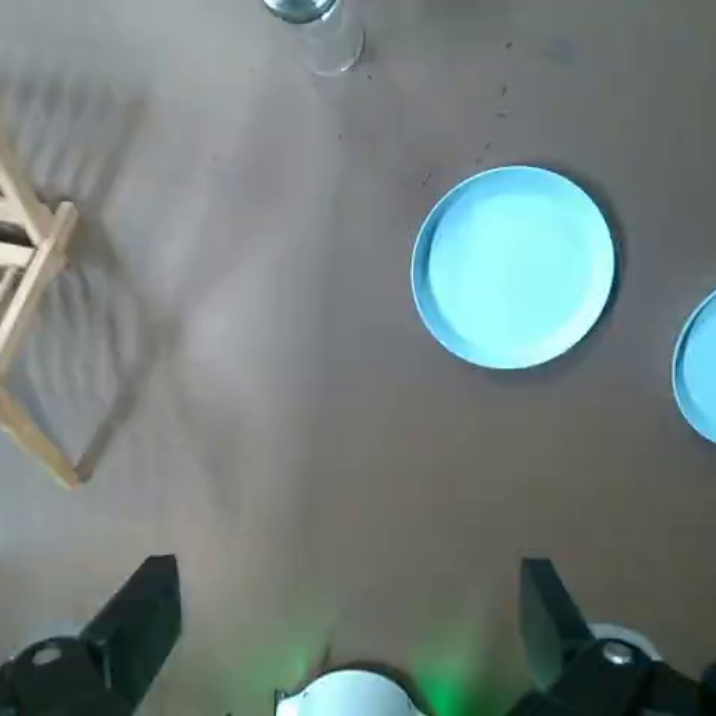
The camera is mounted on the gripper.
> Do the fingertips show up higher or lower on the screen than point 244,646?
higher
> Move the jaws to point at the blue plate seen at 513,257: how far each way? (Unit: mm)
right: 127, up: 106
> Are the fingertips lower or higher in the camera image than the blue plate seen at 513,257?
lower
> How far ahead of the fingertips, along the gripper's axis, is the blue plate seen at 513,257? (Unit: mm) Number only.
401
